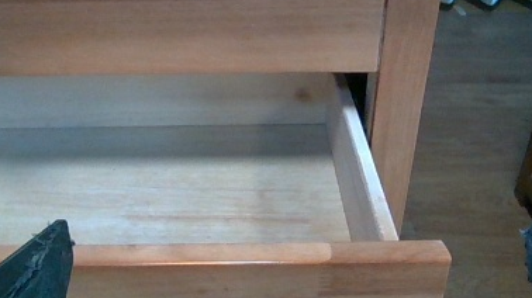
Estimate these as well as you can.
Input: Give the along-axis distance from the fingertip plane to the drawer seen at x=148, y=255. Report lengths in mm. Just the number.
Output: 118
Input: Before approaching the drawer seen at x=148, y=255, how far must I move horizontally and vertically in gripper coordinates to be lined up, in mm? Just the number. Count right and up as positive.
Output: (-54, -122)
